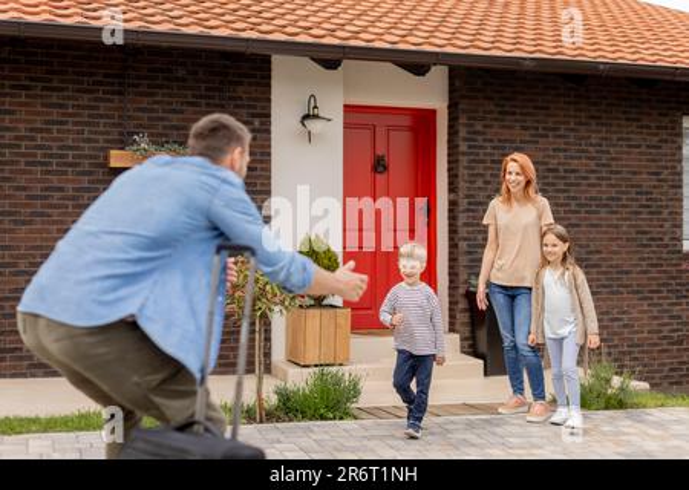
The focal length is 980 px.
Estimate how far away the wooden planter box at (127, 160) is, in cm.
859.4
